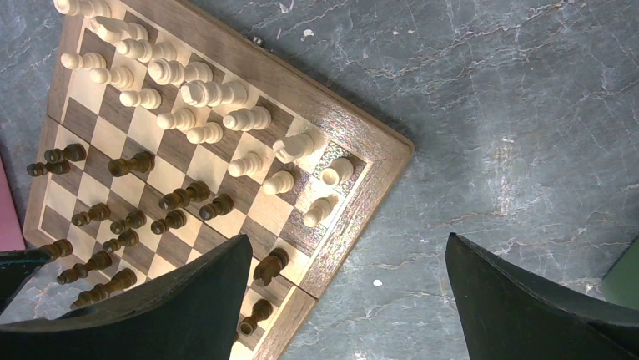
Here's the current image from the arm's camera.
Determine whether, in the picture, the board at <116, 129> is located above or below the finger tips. above
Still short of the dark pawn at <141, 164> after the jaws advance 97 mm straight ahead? yes
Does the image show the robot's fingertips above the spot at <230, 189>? no
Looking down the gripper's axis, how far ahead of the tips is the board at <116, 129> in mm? 155 mm
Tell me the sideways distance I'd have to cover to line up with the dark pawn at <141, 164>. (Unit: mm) left 167 mm
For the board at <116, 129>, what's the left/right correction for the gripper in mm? left 193 mm
